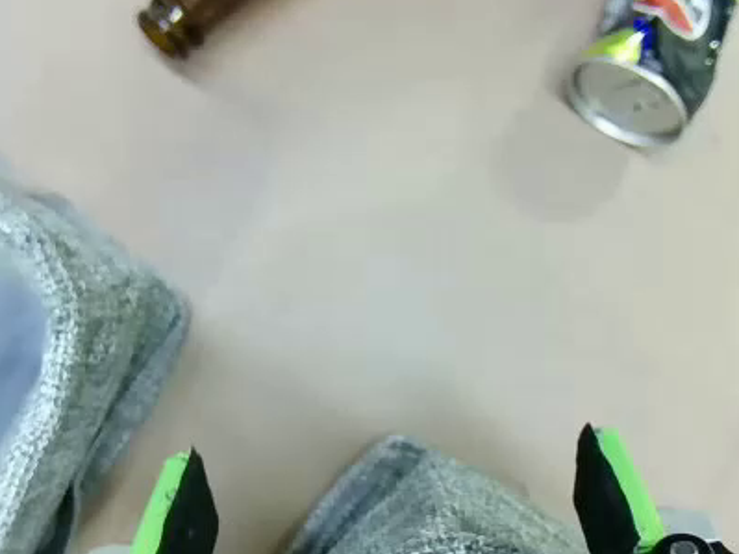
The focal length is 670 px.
**Along the viewing direction, how far away is the worktop at (386, 214)? A rough figure will do.**
The camera is separated from the worktop at (386, 214) by 26 centimeters.

**Along the viewing direction, how far away is the black can at (663, 19)? A rough figure will do.**
The camera is separated from the black can at (663, 19) by 23 centimeters.

**Along the viewing direction, how far away is the spot at (389, 273)? A rough figure will do.**
The camera is separated from the spot at (389, 273) by 25 centimeters.

**Along the viewing direction, how far away is the CAN basket at (452, 527)? A rough figure will do.**
The camera is separated from the CAN basket at (452, 527) by 14 centimeters.

**Along the viewing direction, how far away is the spot at (189, 364)? A rough figure will do.**
The camera is separated from the spot at (189, 364) by 24 centimeters.

**Along the viewing direction, how far away is the spot at (443, 534)? A rough figure will do.**
The camera is separated from the spot at (443, 534) by 14 centimeters.

